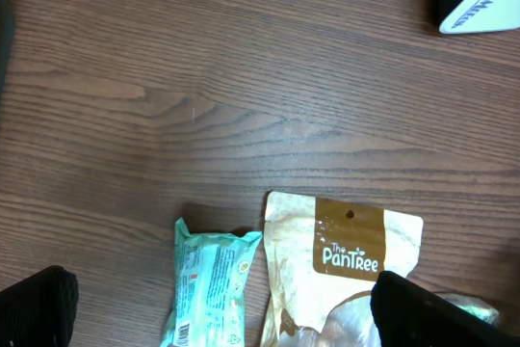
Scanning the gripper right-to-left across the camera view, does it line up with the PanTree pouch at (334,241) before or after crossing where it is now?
before
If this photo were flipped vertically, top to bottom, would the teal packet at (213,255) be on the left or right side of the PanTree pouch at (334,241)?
left
